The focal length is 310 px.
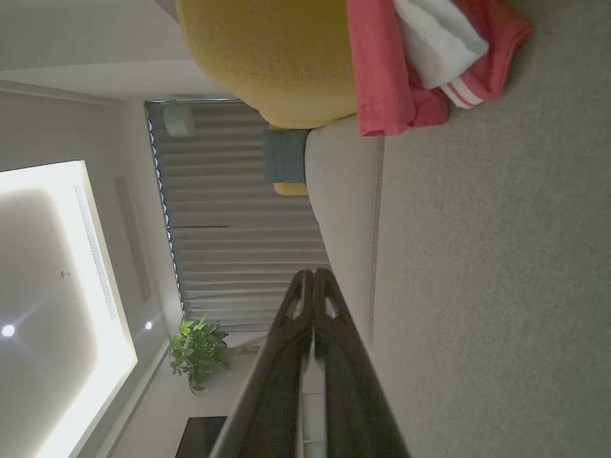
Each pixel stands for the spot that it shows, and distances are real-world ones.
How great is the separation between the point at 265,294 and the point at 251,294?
7.42 inches

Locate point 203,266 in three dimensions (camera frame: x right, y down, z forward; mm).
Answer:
(-1322, 497, 4087)

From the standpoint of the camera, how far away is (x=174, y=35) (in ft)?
5.45

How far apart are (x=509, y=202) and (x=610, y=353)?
8.0 centimetres

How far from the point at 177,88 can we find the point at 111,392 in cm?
301.3

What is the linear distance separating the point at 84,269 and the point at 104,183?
874 mm

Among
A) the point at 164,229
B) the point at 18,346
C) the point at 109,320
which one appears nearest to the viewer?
the point at 18,346

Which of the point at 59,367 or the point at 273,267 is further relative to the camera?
the point at 273,267

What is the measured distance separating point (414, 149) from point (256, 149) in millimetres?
3591

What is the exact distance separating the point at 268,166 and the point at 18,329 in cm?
232.2

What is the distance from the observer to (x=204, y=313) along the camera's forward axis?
4277mm

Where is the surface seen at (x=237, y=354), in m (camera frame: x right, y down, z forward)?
(-0.839, 1.542, 3.748)

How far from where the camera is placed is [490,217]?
0.577 feet

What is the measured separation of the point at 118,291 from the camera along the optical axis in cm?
335.6

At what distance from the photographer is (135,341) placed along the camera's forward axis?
11.844 ft

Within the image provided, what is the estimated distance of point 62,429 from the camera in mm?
2551

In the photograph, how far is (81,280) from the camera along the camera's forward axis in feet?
9.71

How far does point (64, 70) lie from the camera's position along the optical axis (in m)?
1.82

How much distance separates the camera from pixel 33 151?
2331 millimetres

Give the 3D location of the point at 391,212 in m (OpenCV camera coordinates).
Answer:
(0.097, -0.019, 0.355)

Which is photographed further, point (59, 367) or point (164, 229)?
point (164, 229)

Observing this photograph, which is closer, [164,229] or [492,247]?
[492,247]

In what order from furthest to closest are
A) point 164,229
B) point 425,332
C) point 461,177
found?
1. point 164,229
2. point 425,332
3. point 461,177
